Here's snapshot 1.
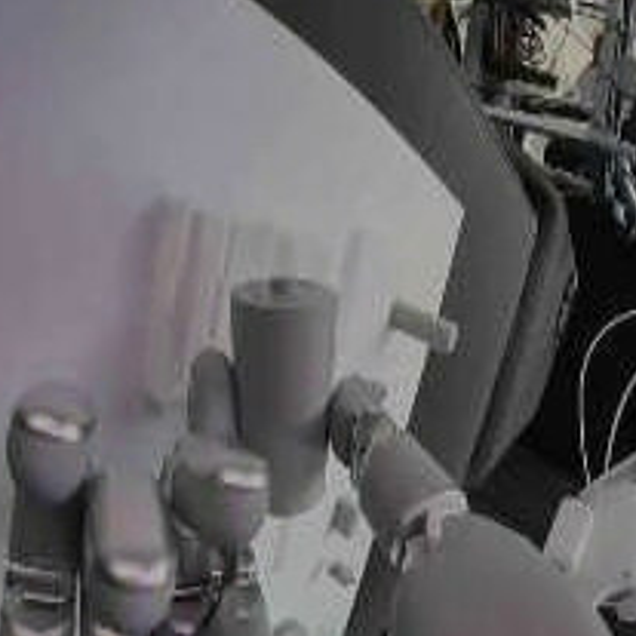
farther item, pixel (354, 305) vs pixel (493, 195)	Pixel (493, 195).
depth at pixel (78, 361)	121 millimeters.
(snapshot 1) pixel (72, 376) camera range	119 millimeters.
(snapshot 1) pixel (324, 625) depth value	344 millimeters.
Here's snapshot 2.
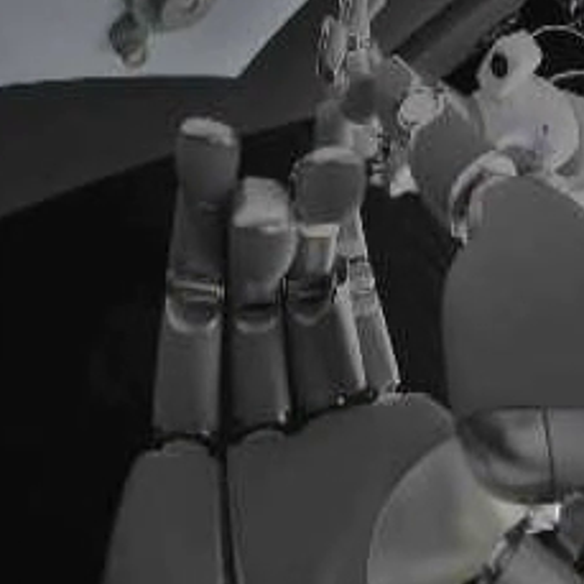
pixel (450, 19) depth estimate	728 millimeters.
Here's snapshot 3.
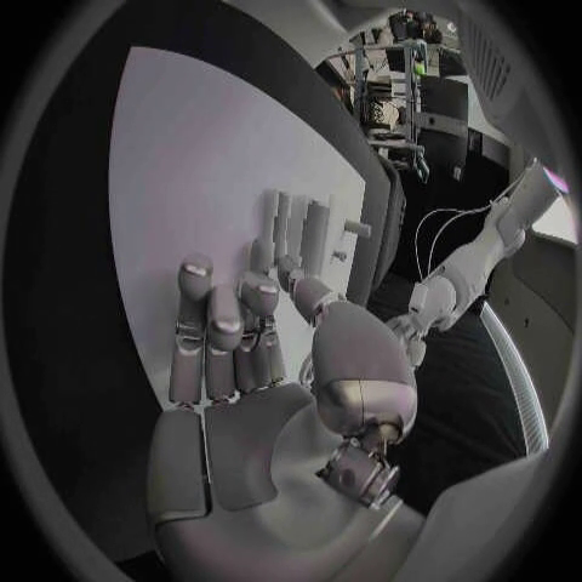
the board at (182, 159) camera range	76 millimeters.
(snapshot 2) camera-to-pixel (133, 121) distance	294 millimeters.
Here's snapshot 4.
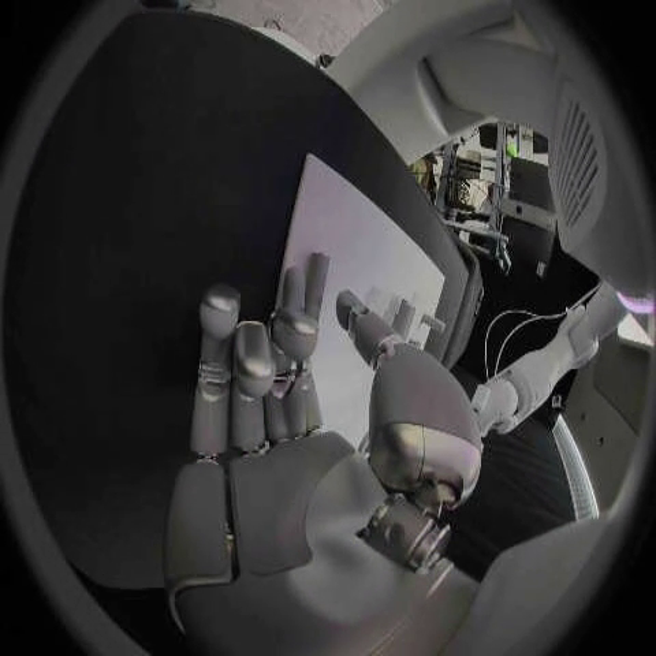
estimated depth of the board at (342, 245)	158 millimeters.
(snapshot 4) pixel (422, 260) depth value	273 millimeters.
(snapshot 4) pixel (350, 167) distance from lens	141 millimeters.
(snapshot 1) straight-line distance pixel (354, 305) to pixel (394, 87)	109 millimeters.
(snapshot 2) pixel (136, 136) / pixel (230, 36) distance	126 millimeters.
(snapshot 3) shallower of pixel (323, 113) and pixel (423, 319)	Pixel (323, 113).
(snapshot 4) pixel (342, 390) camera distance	228 millimeters.
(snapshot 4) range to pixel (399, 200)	196 millimeters.
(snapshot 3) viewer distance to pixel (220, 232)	112 millimeters.
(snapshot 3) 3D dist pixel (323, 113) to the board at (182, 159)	180 millimeters.
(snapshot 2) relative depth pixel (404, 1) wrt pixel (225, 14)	178 millimeters.
